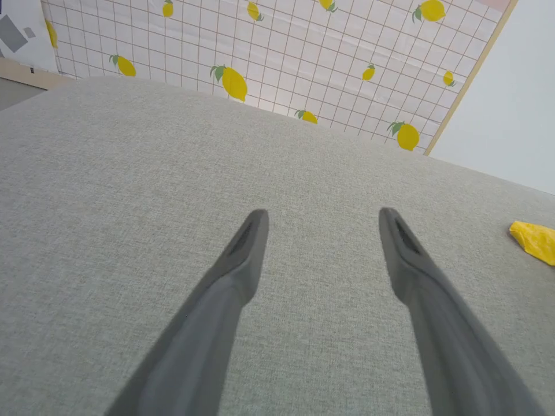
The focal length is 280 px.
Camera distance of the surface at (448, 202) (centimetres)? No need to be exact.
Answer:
31 cm
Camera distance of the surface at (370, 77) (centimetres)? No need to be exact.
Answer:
80 cm
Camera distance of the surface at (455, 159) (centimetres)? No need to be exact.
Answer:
110 cm
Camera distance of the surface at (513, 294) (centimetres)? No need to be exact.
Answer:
22 cm
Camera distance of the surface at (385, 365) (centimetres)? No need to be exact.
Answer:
17 cm
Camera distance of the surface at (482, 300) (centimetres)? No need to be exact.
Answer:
21 cm
